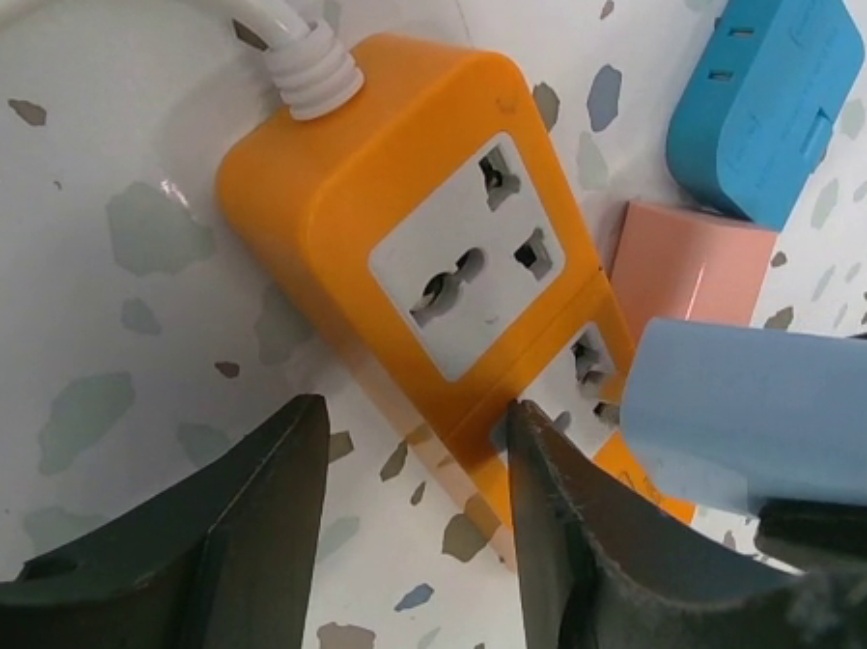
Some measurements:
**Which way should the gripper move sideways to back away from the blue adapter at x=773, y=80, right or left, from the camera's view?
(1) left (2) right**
(1)

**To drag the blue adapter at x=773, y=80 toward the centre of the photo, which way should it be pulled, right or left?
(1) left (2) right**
(1)

